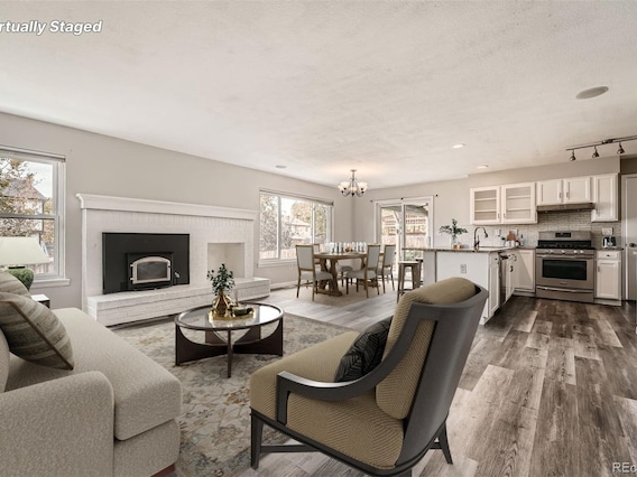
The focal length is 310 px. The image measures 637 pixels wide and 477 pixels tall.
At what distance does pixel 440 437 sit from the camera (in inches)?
58.3

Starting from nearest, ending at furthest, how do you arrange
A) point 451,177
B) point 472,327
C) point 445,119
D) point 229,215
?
point 472,327 → point 445,119 → point 229,215 → point 451,177

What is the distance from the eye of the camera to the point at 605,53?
227 cm

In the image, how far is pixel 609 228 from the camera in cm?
530

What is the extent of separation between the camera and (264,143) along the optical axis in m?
4.55

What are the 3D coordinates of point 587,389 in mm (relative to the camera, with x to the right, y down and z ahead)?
(1936, 1085, 2194)

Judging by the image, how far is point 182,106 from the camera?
334cm

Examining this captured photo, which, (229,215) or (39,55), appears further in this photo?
(229,215)

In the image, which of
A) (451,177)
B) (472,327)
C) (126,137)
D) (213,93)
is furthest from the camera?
(451,177)

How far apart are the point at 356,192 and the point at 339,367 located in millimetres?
5075

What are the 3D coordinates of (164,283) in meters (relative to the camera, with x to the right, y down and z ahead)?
(-2.22, 0.65, 4.56)

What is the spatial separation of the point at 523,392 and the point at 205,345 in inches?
96.1

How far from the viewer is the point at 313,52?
2.32 metres

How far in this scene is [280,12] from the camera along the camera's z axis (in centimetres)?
193

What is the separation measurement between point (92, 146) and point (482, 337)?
533cm

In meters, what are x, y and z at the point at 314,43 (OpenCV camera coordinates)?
(-0.02, -1.39, 2.21)

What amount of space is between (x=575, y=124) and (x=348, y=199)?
17.8 ft

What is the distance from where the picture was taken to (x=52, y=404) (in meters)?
1.03

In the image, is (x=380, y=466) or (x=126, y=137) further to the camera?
(x=126, y=137)

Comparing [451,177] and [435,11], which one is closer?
[435,11]

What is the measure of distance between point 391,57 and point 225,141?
2801mm

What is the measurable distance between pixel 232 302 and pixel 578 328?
4.01m

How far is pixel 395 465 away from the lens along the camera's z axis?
1073mm
